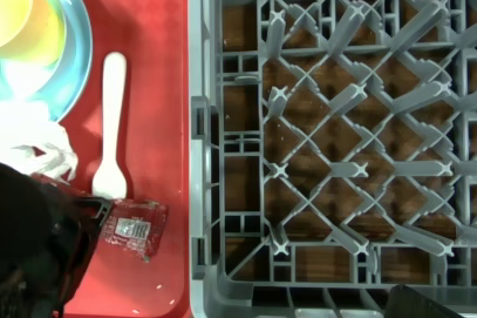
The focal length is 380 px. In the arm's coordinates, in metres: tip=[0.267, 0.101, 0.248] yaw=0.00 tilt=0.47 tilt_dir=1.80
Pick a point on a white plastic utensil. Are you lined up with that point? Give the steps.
White plastic utensil: pixel (111, 117)
Where the gripper would land: (237, 209)
Error right in the picture: about -0.119 m
Error up in the picture: about 0.085 m
Picture right, in the arm's axes = (cos(yaw), sin(yaw)) = (cos(0.00), sin(0.00)) = (1.000, 0.000)
Picture up, in the arm's axes = (-sin(yaw), cos(yaw)) = (0.000, 1.000)
Move = error right * picture right + error up * picture up = -0.119 * (1.000, 0.000) + 0.085 * (0.000, 1.000) = (-0.119, 0.085) m
Goal = tip + move = (0.267, 0.101) + (-0.119, 0.085) = (0.148, 0.186) m
Length of the move = sqrt((-0.119)^2 + 0.085^2) = 0.146 m
Lined up (within 0.02 m)? 0.146 >= 0.02, so no
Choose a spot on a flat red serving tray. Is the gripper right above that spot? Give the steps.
Flat red serving tray: pixel (162, 72)
Where the gripper would land: (237, 209)
Error right in the picture: about -0.072 m
Error up in the picture: about 0.130 m
Picture right, in the arm's axes = (cos(yaw), sin(yaw)) = (cos(0.00), sin(0.00)) = (1.000, 0.000)
Picture up, in the arm's axes = (-sin(yaw), cos(yaw)) = (0.000, 1.000)
Move = error right * picture right + error up * picture up = -0.072 * (1.000, 0.000) + 0.130 * (0.000, 1.000) = (-0.072, 0.130) m
Goal = tip + move = (0.267, 0.101) + (-0.072, 0.130) = (0.195, 0.231) m
Length of the move = sqrt((-0.072)^2 + 0.130^2) = 0.149 m
Lined up (within 0.02 m)? 0.149 >= 0.02, so no
